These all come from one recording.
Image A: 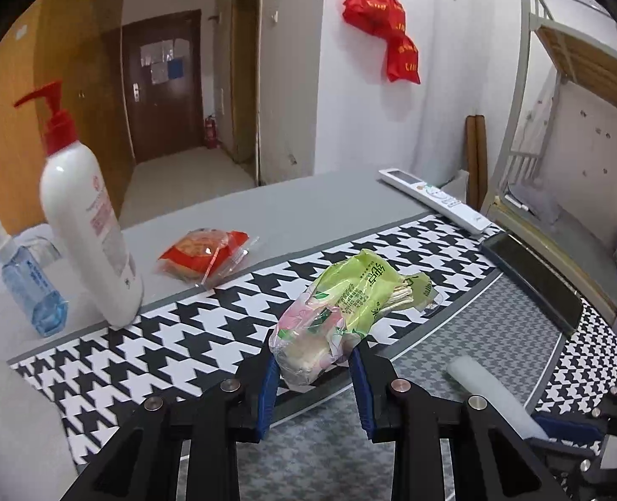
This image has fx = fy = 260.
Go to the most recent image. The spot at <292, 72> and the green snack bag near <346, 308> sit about 1423 mm from each other.
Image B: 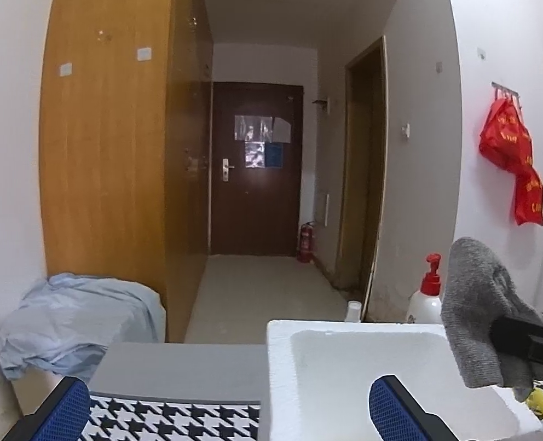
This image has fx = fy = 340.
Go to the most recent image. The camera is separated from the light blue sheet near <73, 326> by 973 mm.
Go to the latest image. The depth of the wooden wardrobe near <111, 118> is 1252 mm.
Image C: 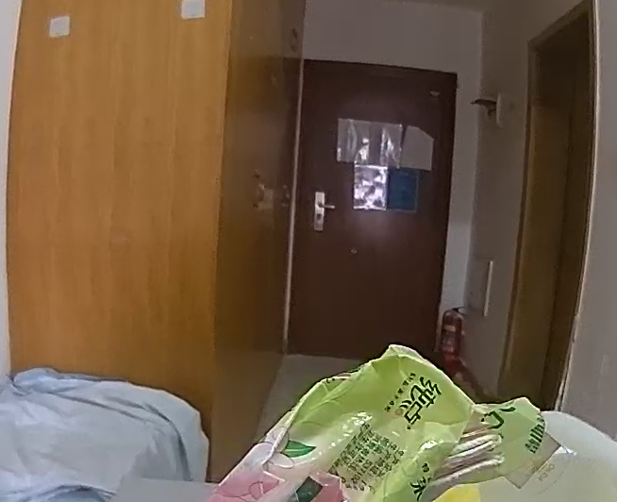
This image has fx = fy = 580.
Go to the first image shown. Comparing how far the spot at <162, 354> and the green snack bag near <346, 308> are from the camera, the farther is the spot at <162, 354>.
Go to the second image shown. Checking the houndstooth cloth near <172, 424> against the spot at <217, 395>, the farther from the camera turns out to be the spot at <217, 395>.
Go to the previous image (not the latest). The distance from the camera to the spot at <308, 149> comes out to 3915 mm.
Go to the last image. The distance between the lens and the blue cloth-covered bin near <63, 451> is 1085 mm.
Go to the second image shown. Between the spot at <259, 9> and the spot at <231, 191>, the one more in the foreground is the spot at <259, 9>.
